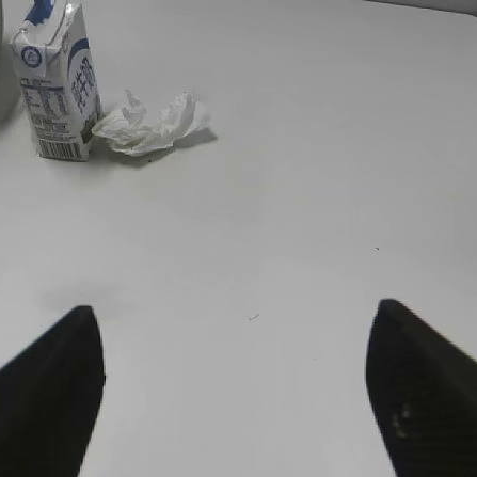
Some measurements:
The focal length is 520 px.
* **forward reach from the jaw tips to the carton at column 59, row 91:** 29.2 centimetres
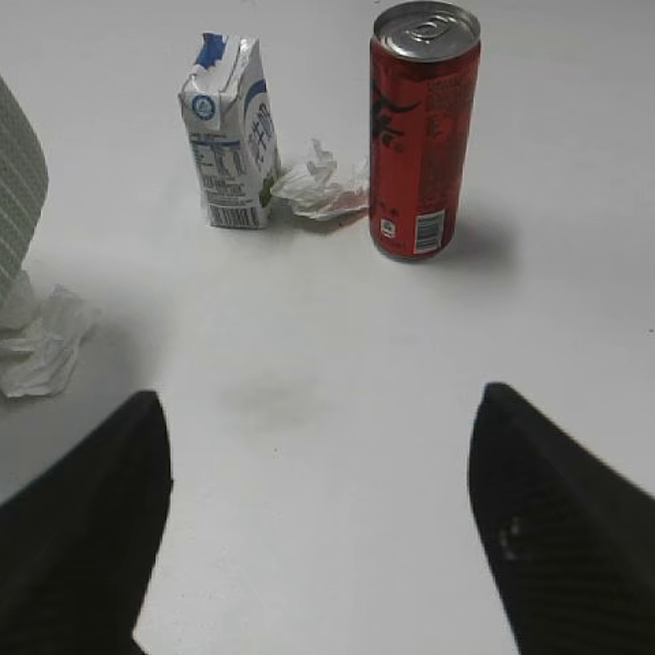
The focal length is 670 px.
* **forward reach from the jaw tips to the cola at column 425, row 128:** 25.2 centimetres
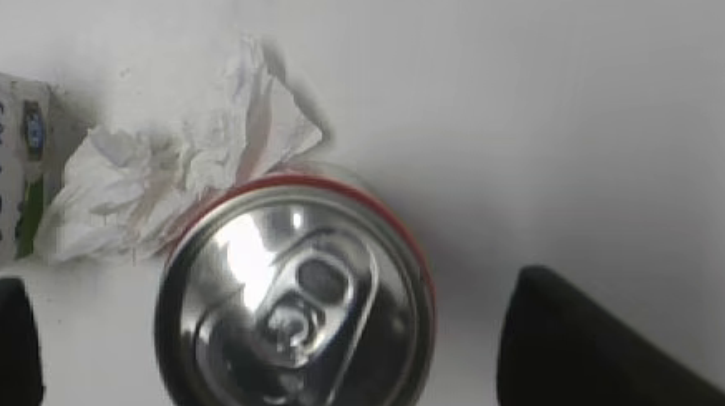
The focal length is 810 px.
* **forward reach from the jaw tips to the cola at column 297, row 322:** 2.9 centimetres
